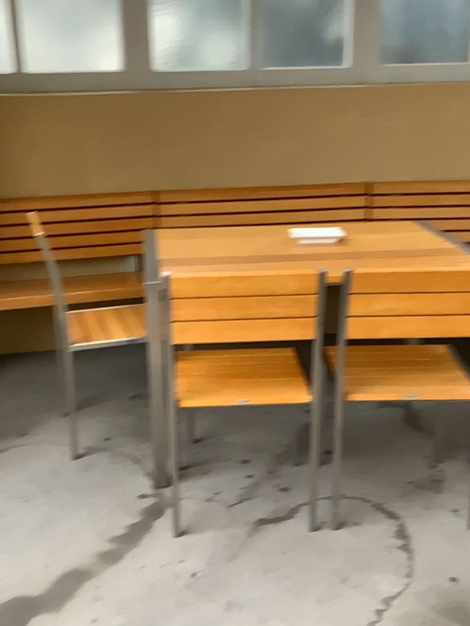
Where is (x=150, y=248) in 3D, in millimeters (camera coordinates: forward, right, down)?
(2503, -254, -193)

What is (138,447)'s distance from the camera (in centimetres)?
317

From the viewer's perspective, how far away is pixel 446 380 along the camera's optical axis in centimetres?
265

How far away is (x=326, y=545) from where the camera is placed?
8.18 ft

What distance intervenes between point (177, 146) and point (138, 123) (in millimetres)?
220

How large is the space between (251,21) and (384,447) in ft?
7.47

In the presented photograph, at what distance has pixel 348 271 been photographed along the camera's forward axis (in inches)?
91.0

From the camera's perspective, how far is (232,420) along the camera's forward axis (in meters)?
3.25

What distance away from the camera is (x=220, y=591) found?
226cm

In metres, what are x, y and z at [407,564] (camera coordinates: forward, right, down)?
(2.39, 0.51, 0.74)

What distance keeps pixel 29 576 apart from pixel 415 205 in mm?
2729

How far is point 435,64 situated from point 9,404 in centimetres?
268

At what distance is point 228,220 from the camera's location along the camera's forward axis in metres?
4.09

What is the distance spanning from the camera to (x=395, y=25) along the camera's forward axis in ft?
14.0

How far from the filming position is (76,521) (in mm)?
2633

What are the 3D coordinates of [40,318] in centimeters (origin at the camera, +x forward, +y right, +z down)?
(406, -95, 3)

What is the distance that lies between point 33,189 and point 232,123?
1.04 m
